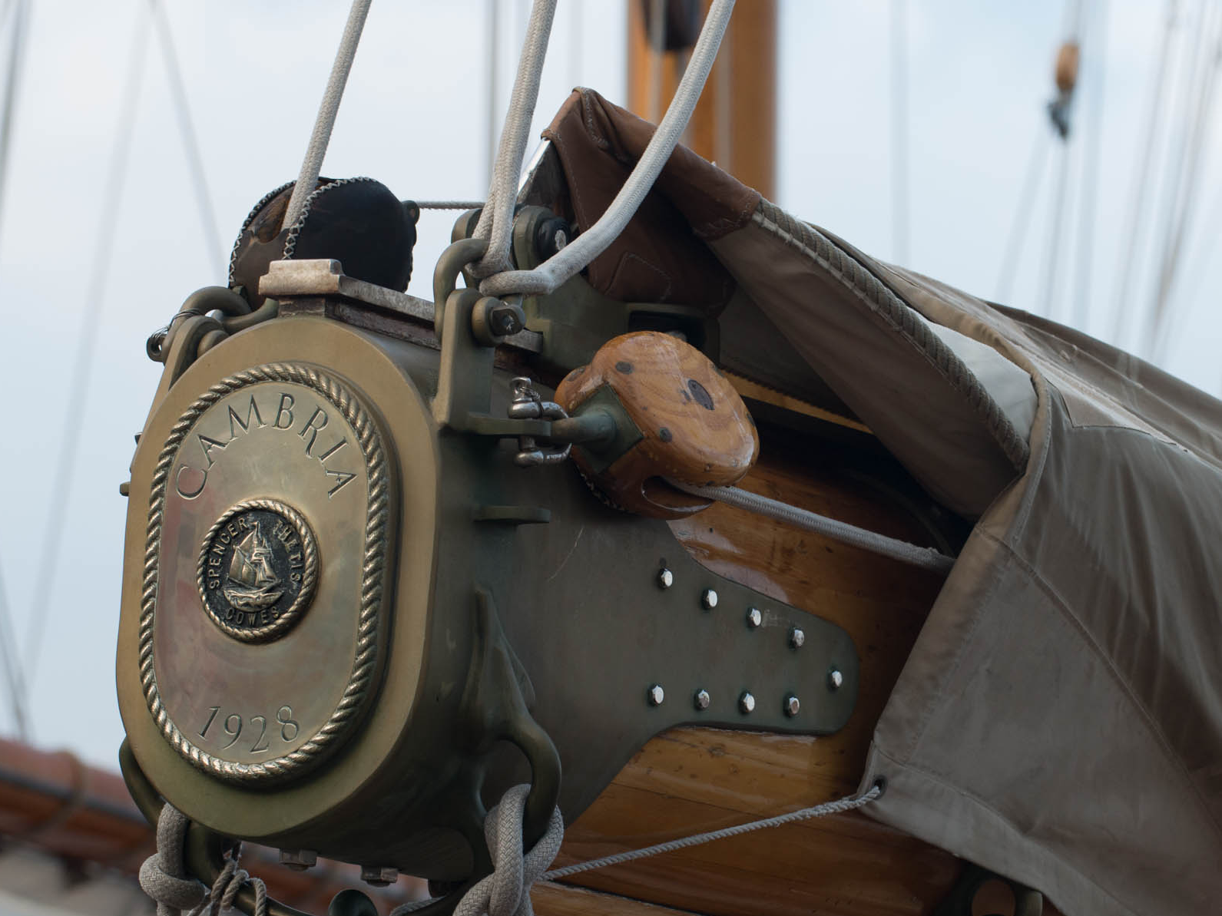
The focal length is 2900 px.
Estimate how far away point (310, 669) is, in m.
1.970
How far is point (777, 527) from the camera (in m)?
2.243
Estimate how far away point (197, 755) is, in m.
2.029
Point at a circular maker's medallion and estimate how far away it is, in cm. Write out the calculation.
Pixel: (258, 569)
Opposite edges: (246, 642), (271, 499)
Span in the image = √((271 - 246)² + (642 - 499)²) = 145 px
Actual span ≈ 10.0 cm
Distance from the camera = focal length × actual span / span in the image = 2900 × 10.0 / 145 = 200.0 cm
